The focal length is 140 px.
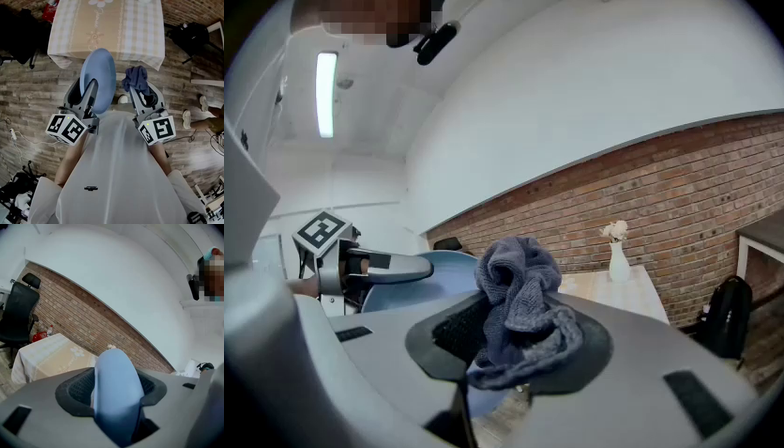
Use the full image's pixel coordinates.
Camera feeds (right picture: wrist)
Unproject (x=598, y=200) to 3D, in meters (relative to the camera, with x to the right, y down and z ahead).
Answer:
(0.654, -0.159, 0.870)

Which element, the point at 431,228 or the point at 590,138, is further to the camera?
the point at 431,228

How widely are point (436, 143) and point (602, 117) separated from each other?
84.94 inches

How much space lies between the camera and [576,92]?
653mm

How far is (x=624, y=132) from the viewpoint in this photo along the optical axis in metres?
0.559

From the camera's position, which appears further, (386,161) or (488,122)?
(386,161)

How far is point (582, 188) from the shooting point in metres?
0.929

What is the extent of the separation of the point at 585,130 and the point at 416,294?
106.6cm

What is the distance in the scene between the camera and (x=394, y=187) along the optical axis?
2.768 metres

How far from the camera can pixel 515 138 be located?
1022mm

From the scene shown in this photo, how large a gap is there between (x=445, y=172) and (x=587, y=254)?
6.114 ft

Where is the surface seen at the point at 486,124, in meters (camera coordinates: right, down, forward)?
(-0.179, -0.965, 1.196)

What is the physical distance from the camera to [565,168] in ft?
3.204

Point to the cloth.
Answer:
(521,306)

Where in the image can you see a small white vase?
(618, 256)

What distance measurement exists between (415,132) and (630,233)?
148.91 inches

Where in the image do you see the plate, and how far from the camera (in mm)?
(453,283), 239 mm

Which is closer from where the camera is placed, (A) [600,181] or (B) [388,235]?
(A) [600,181]

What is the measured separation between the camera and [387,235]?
255.9 centimetres

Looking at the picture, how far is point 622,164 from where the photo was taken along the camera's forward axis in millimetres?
724
